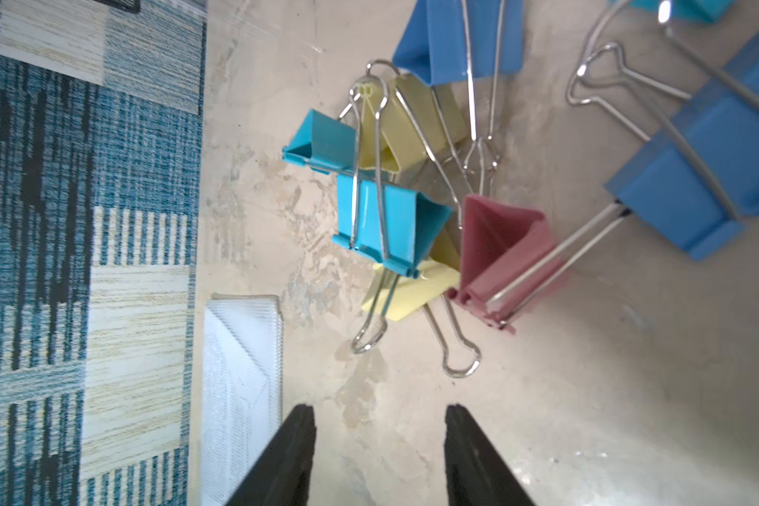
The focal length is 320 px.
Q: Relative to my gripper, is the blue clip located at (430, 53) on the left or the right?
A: Confirmed: right.
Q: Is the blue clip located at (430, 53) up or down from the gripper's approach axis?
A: In gripper coordinates, the vertical direction toward the blue clip located at (430, 53) is up.
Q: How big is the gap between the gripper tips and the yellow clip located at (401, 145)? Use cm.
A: The gap is 9.4 cm.
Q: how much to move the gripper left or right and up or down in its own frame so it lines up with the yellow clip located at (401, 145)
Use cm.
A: It's 0.8 cm to the right and 6.4 cm up.
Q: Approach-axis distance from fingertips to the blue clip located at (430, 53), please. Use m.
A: Roughly 0.065 m ahead of the tips.
